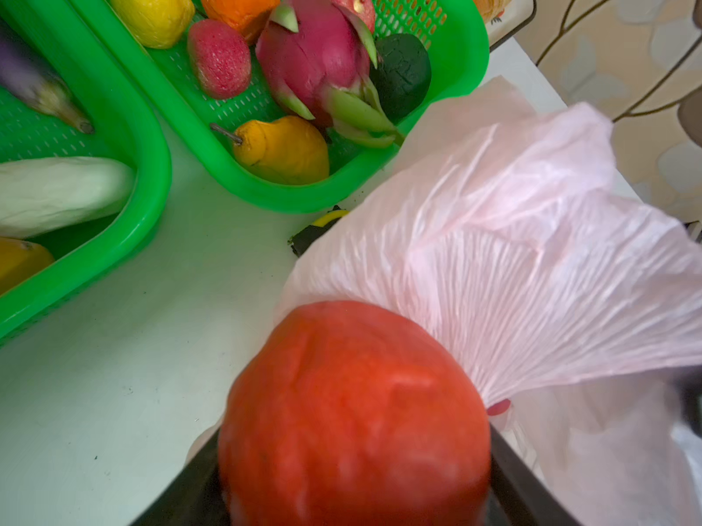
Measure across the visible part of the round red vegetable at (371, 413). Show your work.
True span ≈ 6.1 cm
Edge pixels: (225, 413), (485, 413)
Span in pixels = 485 - 225 = 260 px
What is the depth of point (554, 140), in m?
0.08
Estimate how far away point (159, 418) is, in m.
0.23
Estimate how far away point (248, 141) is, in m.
0.20
